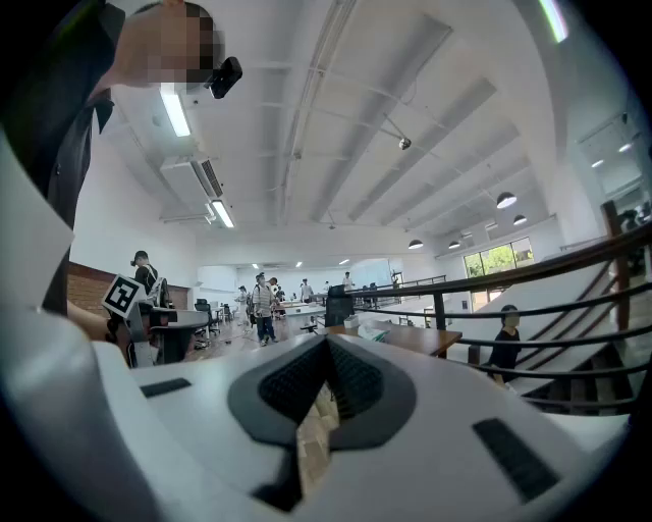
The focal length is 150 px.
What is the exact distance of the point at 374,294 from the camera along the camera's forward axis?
162.1cm

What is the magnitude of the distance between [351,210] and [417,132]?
3091 millimetres

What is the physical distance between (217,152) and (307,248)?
141.56 inches

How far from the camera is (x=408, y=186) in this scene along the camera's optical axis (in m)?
3.818

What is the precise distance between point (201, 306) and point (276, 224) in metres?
3.301

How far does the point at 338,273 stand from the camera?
5.624m

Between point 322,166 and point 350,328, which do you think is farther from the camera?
point 322,166

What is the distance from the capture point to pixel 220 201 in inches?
98.15

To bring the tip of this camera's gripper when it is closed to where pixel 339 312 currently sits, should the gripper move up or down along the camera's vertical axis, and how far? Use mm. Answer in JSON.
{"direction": "down", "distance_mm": 673}

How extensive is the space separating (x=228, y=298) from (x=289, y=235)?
3.110 m

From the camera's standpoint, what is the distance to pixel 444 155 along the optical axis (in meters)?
2.623

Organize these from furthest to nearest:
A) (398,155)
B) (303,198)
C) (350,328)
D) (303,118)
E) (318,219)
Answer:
(318,219)
(303,198)
(398,155)
(303,118)
(350,328)

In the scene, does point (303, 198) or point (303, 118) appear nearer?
point (303, 118)

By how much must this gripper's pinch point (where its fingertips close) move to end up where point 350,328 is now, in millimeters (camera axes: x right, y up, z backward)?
(222, -566, -1118)

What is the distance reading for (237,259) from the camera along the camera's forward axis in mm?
4287

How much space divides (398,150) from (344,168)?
1.252m

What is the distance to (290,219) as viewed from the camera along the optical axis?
489.6 cm

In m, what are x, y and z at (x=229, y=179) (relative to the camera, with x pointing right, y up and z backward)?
(-1.994, 1.588, -2.685)

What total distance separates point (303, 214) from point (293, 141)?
9.086ft

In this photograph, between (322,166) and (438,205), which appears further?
(438,205)

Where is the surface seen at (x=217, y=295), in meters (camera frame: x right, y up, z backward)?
(-3.708, -1.332, -4.532)

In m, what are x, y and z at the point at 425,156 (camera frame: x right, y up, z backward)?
(2.243, 2.249, -2.728)

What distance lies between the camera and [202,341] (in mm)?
2646

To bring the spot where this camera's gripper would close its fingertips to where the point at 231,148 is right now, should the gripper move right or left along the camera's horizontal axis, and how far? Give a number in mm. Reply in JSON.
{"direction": "left", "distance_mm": 1580}

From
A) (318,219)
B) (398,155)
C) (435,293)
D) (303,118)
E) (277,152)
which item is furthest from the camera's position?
(318,219)

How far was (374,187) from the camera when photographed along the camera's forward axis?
155.92 inches

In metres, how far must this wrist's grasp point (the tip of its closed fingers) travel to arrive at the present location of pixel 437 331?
1.022
